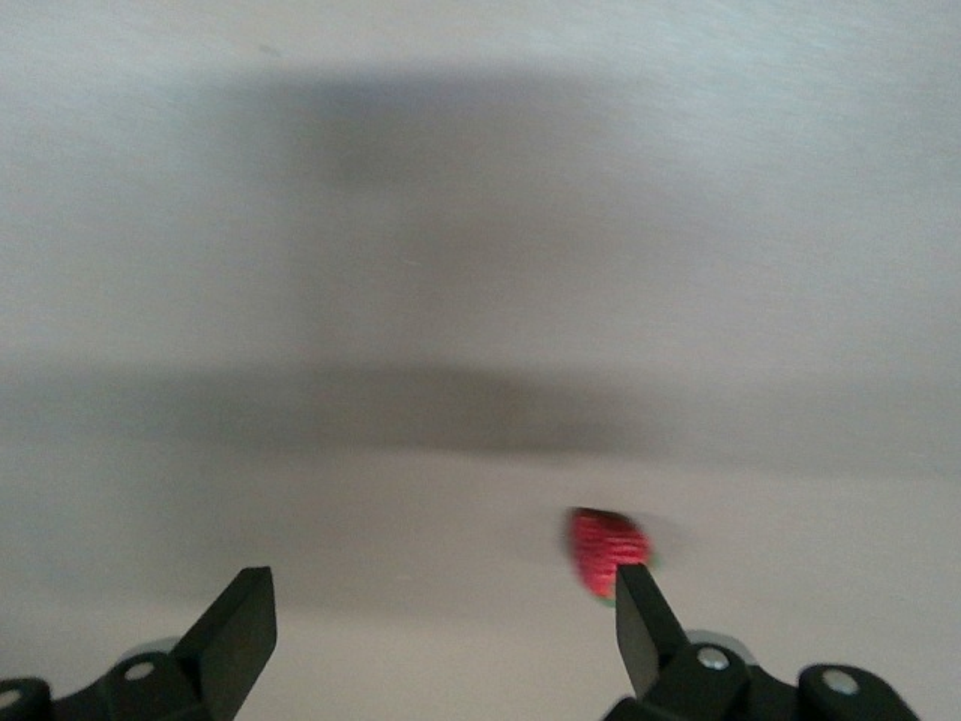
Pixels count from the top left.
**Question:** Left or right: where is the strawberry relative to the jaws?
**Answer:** right

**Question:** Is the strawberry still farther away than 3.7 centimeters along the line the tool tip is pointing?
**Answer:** Yes.

